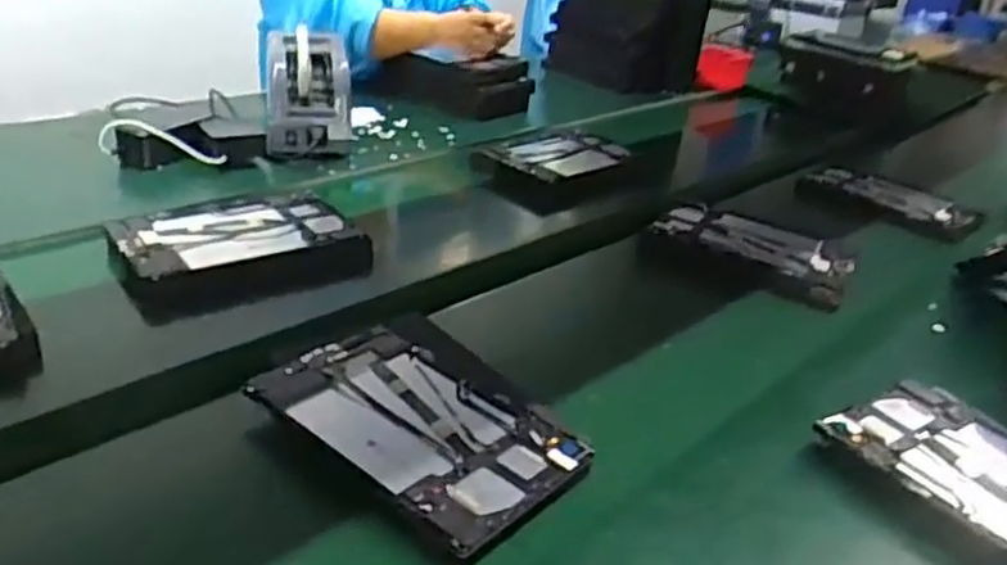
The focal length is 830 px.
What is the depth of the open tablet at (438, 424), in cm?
65.8
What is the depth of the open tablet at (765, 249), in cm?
106.0
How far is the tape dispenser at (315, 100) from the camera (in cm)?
119.6
